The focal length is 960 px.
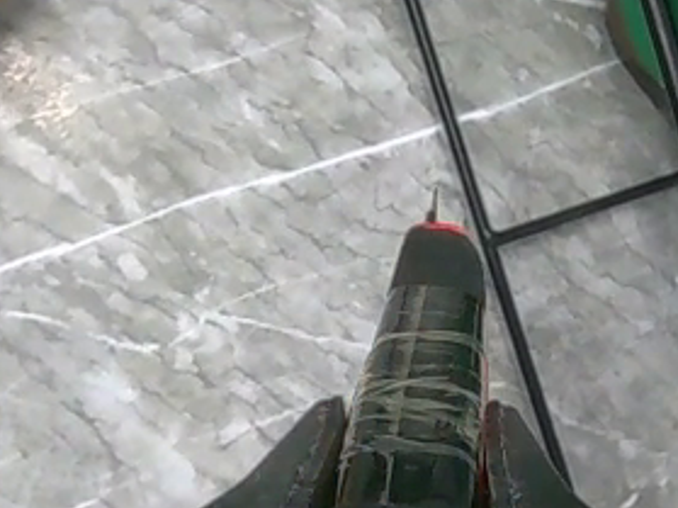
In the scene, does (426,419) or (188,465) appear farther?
(188,465)

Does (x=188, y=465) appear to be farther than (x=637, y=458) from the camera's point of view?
No

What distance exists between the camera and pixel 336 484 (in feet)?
0.39

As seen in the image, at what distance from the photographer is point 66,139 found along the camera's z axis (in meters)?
0.31

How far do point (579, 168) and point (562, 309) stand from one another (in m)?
0.05

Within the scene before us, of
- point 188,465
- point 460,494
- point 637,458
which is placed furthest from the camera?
point 637,458

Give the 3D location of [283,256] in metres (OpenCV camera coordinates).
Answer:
(-0.018, 0.001, 0.320)

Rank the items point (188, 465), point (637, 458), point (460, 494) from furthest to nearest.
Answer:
point (637, 458)
point (188, 465)
point (460, 494)

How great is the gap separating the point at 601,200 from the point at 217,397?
0.15 metres

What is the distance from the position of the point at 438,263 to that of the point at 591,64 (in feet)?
0.71

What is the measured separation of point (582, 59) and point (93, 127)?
6.88 inches

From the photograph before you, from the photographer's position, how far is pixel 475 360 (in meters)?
0.14

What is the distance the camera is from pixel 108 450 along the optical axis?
0.30 m

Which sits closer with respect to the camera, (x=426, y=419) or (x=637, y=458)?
(x=426, y=419)

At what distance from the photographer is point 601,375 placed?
0.35m

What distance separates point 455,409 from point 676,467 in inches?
10.20

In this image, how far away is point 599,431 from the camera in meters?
0.35

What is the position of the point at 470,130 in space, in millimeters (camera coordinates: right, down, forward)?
(47, -44, 340)

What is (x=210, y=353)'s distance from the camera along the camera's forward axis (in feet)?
1.02

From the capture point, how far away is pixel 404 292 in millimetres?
157

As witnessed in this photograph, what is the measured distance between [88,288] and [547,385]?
0.529ft

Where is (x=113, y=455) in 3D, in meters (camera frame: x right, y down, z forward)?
(-0.069, 0.063, 0.303)

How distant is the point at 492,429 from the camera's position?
0.13m
